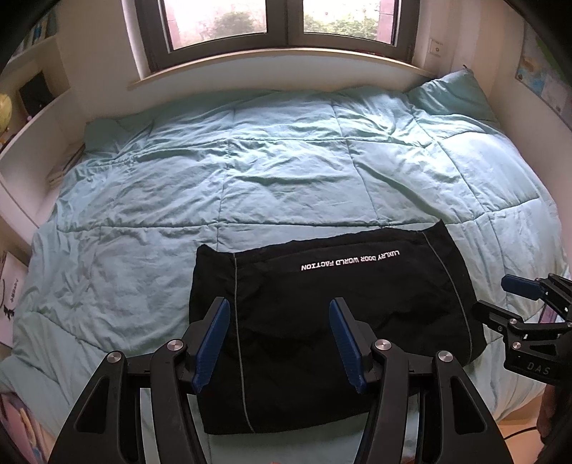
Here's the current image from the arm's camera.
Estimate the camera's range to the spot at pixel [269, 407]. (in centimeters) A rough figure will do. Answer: around 24 cm
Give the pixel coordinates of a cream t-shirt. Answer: no cream t-shirt visible
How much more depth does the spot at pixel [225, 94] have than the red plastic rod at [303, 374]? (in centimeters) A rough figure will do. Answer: not in the image
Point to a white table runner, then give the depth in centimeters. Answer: no white table runner in this image
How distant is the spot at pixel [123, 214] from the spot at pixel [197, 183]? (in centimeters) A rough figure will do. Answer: around 25 cm
